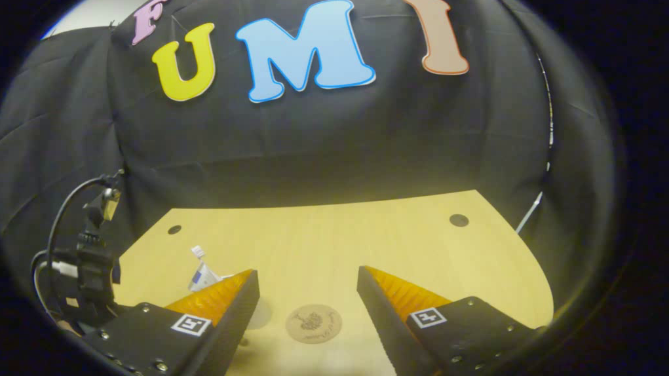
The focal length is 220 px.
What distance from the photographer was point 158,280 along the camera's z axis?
33.5cm

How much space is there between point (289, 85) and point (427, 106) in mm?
377

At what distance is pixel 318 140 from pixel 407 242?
381 mm

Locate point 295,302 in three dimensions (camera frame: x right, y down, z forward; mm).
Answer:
(-62, 243, 333)

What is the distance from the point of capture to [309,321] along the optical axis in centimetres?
29.2

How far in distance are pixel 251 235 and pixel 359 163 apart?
380 millimetres

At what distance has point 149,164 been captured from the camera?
25.89 inches

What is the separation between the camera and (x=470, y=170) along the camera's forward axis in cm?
56.4

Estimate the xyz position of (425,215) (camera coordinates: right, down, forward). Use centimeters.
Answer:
(25.0, 8.5, 53.3)

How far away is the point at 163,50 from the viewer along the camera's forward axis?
1.333ft

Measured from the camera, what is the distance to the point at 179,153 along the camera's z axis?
62.4cm

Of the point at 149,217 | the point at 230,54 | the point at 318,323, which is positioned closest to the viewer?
the point at 318,323

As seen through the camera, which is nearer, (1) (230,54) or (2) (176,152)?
(1) (230,54)

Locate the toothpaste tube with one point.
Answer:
(204, 276)

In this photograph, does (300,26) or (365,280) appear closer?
(365,280)

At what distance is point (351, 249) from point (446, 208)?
0.305 metres

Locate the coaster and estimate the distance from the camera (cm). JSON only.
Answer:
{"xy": [312, 323], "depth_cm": 28.8}

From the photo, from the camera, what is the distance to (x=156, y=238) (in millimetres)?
503

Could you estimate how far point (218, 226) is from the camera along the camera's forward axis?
576 mm
